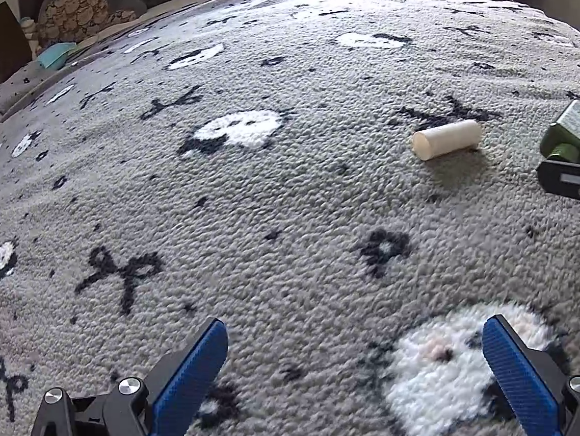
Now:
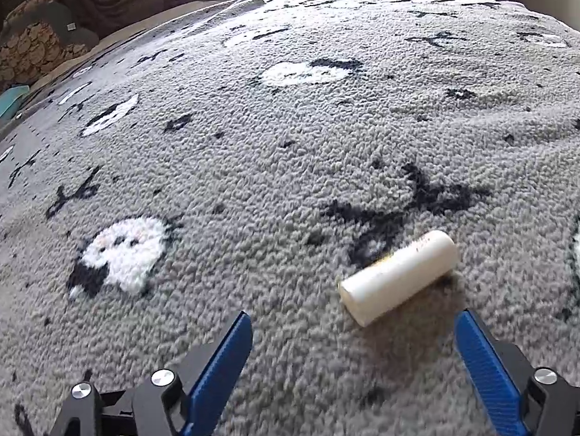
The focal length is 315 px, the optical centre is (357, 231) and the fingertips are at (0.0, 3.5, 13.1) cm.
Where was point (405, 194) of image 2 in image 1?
[447, 108]
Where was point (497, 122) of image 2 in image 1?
[507, 83]
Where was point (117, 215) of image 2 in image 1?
[228, 110]
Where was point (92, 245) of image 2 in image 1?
[204, 128]
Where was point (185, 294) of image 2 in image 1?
[303, 145]
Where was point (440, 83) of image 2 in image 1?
[469, 58]
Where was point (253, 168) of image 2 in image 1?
[344, 88]
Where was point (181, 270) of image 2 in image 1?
[298, 133]
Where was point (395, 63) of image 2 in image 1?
[436, 42]
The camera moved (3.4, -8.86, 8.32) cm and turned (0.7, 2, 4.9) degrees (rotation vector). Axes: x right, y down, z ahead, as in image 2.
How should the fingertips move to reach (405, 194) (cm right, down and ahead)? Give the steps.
Match in image 1: (447, 108)
Lens distortion: too large to triangulate
Depth by eye ≈ 17.1 cm
Right of the camera = (x - centre x) * depth / focal length = (405 - 357) * 17.1 / 315 = 2.6 cm
Down from the camera = (y - centre y) * depth / focal length = (194 - 231) * 17.1 / 315 = -2.0 cm
From the fingertips = (right, down, depth) - fingertips = (2.6, -2.0, 17.1) - (0.0, 3.5, 13.1) = (2.6, -5.5, 4.0) cm
Would the fingertips close on that exact spot? no
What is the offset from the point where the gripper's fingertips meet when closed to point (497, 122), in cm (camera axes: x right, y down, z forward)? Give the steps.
Match in image 1: (507, 83)
Lens distortion: too large to triangulate
Depth by eye ≈ 21.6 cm
Right of the camera ≈ 10.8 cm
Down from the camera ≈ -8.4 cm
From the fingertips = (right, down, depth) - fingertips = (10.8, -8.4, 21.6) - (0.0, 3.5, 13.1) = (10.8, -11.9, 8.5) cm
Would the fingertips close on that exact spot? no
